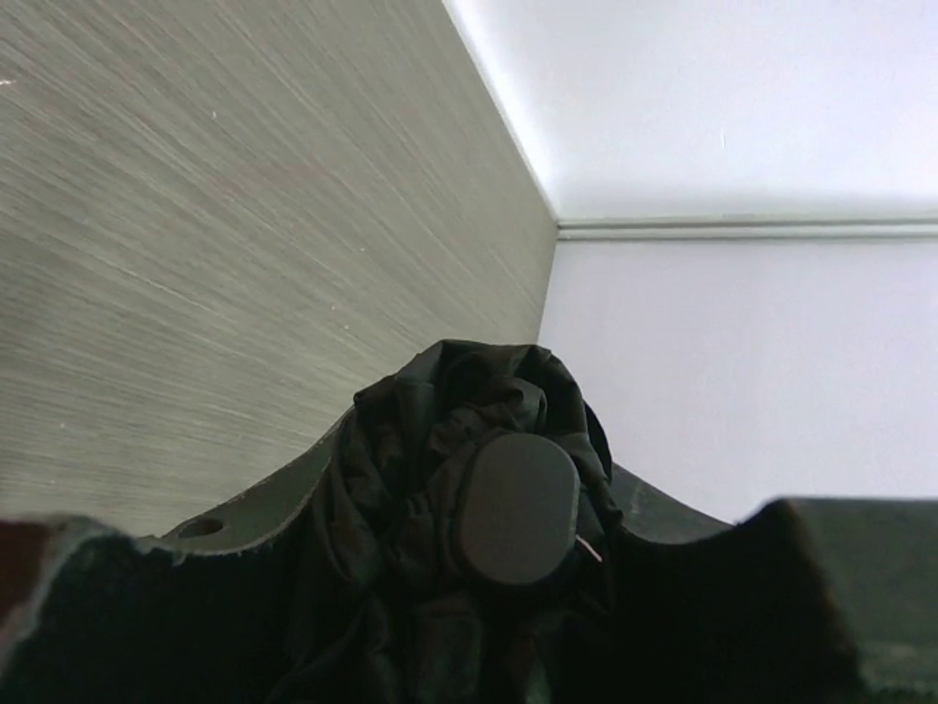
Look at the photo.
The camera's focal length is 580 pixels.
<question>What gripper opening do I need for the smooth oval black cap? Measure in m. Just the number.</question>
<answer>0.016</answer>
